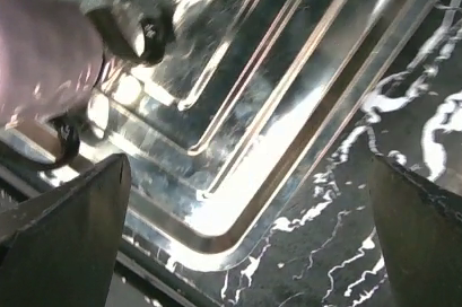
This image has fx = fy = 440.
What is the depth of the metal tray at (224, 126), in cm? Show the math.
Actual span ≈ 12.0 cm
Opposite edges: (184, 11), (344, 122)
Apparent span = √((344 − 184)² + (122 − 11)²) = 195 px
Depth = focal length × actual span ÷ apparent span = 440 × 12.0 ÷ 195 = 27.1 cm
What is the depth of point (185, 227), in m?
0.30
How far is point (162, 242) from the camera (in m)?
0.30
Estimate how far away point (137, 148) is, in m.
0.30
